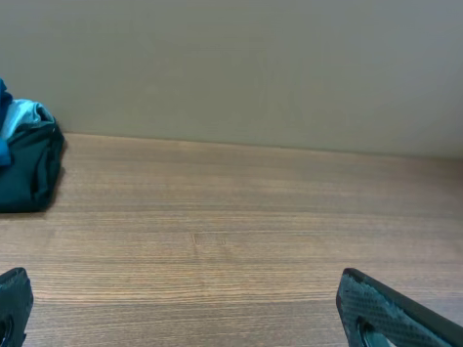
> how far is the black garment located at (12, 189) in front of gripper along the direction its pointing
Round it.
That'd be 10in.
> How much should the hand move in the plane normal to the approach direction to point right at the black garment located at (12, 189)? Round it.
Move the gripper 8in to the left and 4in down.
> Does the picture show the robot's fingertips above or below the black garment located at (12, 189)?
In the picture, the robot's fingertips are below the black garment located at (12, 189).
